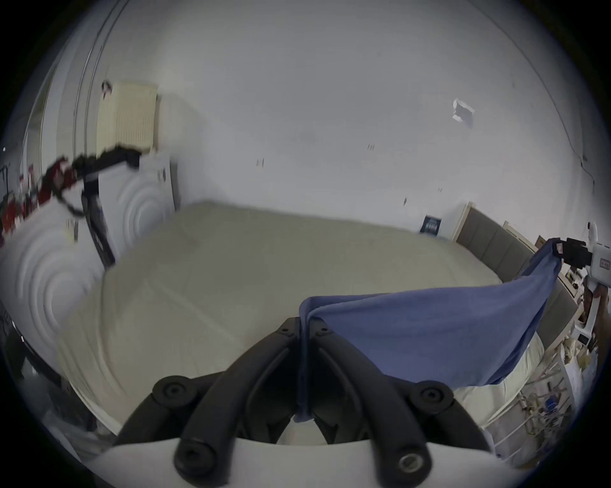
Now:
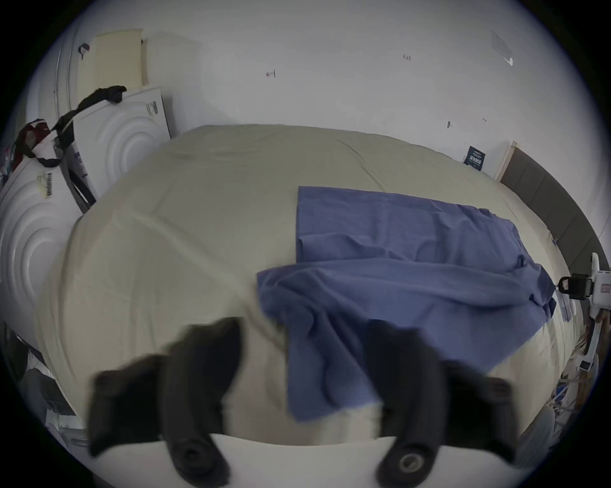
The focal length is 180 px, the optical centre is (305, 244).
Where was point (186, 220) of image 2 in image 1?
[209, 301]
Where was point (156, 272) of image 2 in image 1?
[196, 331]
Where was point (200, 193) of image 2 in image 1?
[214, 282]
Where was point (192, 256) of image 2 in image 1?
[217, 325]
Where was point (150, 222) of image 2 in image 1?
[183, 298]
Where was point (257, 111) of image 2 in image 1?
[248, 193]
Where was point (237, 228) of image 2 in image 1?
[241, 311]
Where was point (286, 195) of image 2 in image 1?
[267, 290]
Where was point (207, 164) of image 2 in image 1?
[214, 254]
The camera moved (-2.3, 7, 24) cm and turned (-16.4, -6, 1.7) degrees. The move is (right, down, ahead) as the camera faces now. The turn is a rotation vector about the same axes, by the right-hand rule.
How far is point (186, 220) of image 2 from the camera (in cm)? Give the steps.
In image 1: (209, 301)
Lens distortion: too large to triangulate
Depth by eye ≈ 24.4 cm
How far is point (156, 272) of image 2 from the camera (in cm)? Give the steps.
In image 1: (196, 331)
Lens distortion: too large to triangulate
Depth by eye ≈ 18.1 cm
